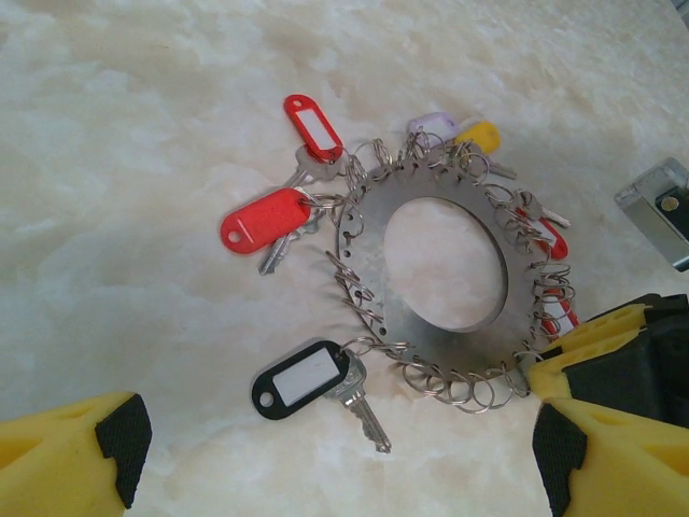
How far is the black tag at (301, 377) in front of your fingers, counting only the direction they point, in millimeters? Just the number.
82

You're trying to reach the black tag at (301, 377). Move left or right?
left

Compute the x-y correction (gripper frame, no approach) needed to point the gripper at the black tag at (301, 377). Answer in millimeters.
left by 18 / down by 61

